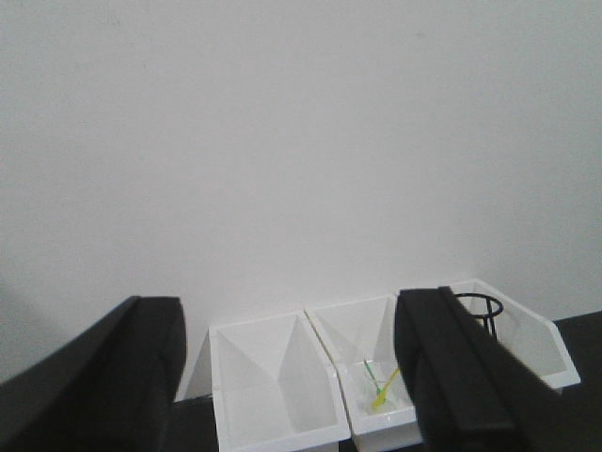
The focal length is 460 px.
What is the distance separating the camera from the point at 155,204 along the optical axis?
0.68 meters

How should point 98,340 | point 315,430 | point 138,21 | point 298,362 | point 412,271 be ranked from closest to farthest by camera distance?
1. point 98,340
2. point 315,430
3. point 138,21
4. point 298,362
5. point 412,271

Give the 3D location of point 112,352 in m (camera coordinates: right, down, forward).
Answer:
(-0.034, 0.029, 0.091)

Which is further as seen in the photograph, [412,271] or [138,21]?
[412,271]

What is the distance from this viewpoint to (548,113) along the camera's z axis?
78.5 cm

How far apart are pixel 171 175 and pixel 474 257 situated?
53.1 centimetres

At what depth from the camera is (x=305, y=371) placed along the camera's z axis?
67.1 cm

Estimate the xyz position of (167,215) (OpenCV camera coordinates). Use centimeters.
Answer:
(-17.9, 1.4, 68.7)

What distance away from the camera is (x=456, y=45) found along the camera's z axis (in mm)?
728

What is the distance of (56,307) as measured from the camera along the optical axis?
0.68 metres

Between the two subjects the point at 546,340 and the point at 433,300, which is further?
the point at 546,340

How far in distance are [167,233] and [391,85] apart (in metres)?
0.41

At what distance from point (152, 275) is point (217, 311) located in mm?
115

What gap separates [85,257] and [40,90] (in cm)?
23.7

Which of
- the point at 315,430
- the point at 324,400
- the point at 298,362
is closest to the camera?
the point at 315,430

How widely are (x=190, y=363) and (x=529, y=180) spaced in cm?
64.4

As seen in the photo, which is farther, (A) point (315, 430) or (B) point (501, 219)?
(B) point (501, 219)

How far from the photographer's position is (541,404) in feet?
0.24

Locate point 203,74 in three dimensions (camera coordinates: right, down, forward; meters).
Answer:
(-0.121, -0.187, 0.659)

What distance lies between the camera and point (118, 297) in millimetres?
691

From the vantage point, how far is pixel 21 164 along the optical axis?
63.4 cm

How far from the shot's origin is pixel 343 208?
0.74 metres

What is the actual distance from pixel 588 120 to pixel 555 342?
0.41 metres
